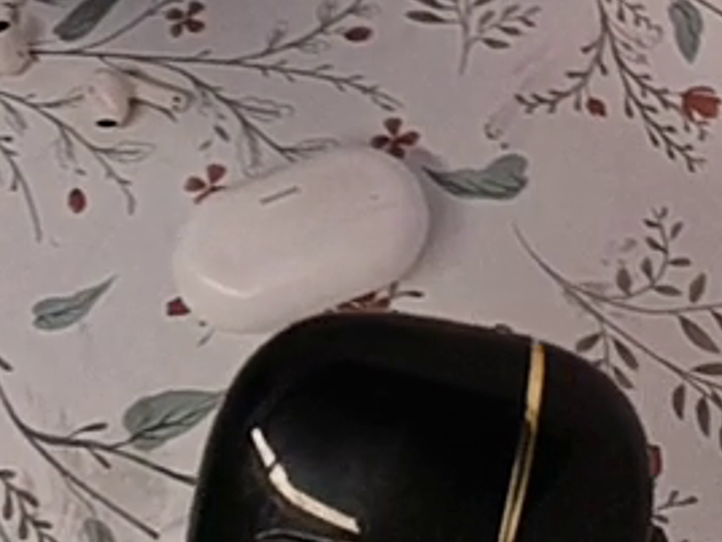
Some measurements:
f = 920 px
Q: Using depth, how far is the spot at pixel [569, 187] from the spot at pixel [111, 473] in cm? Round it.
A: 14
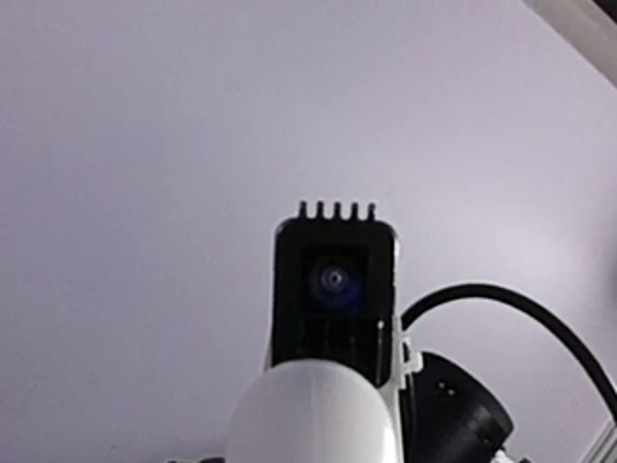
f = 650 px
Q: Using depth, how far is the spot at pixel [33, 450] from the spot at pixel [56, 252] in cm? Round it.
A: 22
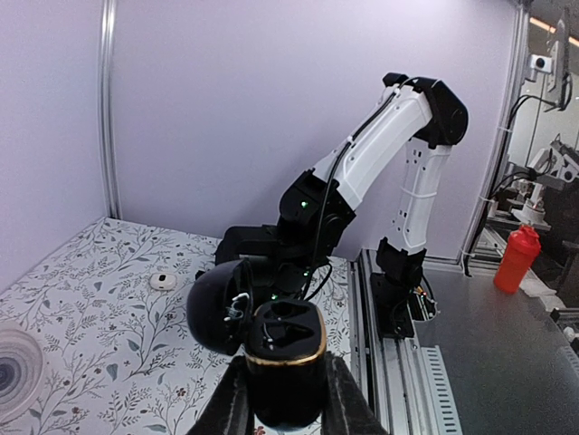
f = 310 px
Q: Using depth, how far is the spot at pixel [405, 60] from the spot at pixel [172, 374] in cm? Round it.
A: 74
